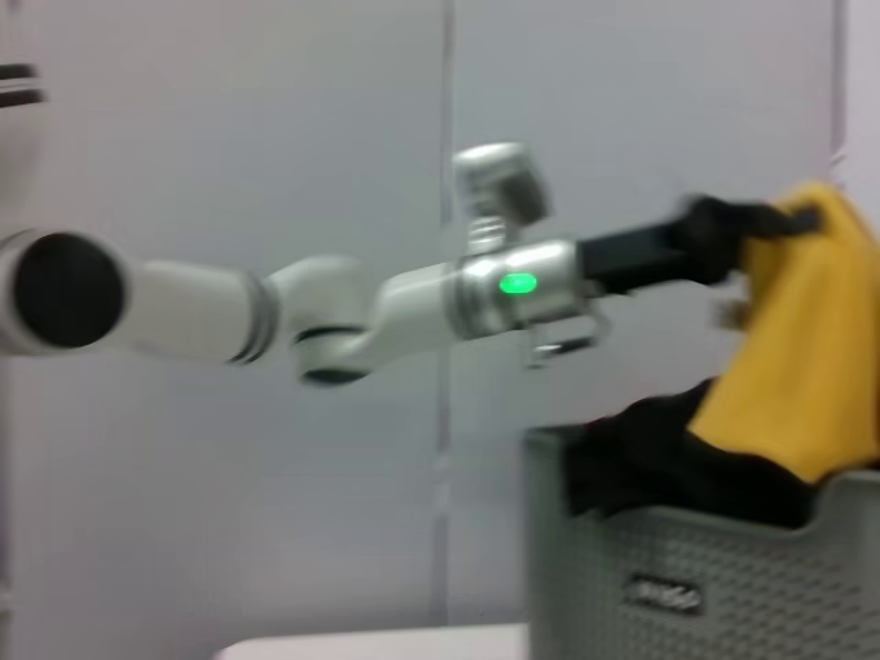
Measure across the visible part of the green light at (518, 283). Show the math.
Actual size ~ 2.4 cm
Endpoints: (499, 283), (536, 283)
Apparent size = 536 - 499 = 37 px
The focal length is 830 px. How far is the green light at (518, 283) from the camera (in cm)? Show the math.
Depth = focal length * actual size / apparent size = 830 * 2.4 / 37 = 53.8 cm
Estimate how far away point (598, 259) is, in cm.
53.4
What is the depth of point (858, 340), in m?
0.47
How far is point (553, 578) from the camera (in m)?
0.65
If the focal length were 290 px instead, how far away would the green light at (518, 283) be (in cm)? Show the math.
Depth = focal length * actual size / apparent size = 290 * 2.4 / 37 = 18.8 cm
